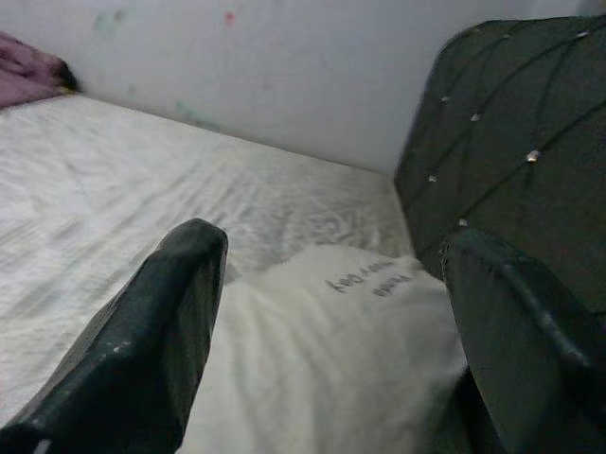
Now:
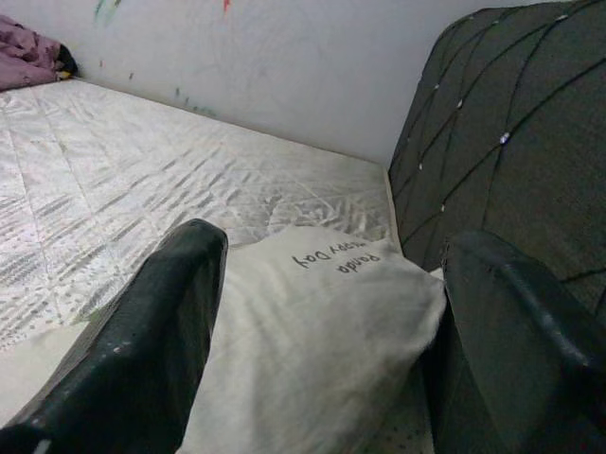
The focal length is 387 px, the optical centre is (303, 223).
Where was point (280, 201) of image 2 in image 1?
[292, 216]
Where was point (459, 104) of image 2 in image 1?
[474, 118]
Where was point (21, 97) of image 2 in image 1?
[21, 114]
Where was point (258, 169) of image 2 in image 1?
[267, 183]
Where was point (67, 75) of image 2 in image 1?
[66, 90]
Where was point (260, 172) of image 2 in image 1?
[269, 186]
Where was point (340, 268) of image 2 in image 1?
[375, 291]
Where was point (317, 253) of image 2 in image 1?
[350, 276]
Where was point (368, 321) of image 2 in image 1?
[411, 346]
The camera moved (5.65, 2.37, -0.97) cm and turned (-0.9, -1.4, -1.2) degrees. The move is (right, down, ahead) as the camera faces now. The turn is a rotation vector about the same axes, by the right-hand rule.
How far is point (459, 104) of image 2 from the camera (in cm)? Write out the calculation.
Match in image 1: (474, 118)
Lens distortion: small
Without the rotation = (474, 118) rotated by (0.9, 1.4, 1.2) degrees = (488, 114)
Parallax in x = 488 − 459 = 29 px
Pixels from centre = 488 − 303 = 185 px
Depth = (focal length × move right − pixels from centre × move ahead) / parallax = (387 × 5.65 − 185 × (-0.97)) / 29 = (2186.55 − (-179.45)) / 29 = 2366 / 29 = 81.6 cm
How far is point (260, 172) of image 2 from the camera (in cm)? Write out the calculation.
Match in image 1: (269, 186)
Lens distortion: small
Without the rotation = (269, 186) rotated by (0.9, 1.4, 1.2) degrees = (279, 179)
Parallax in x = 279 − 260 = 19 px
Pixels from centre = 279 − 303 = -24 px
Depth = (focal length × move right − pixels from centre × move ahead) / parallax = (387 × 5.65 − (-24) × (-0.97)) / 19 = (2186.55 − 23.28) / 19 = 2163.27 / 19 = 113.9 cm
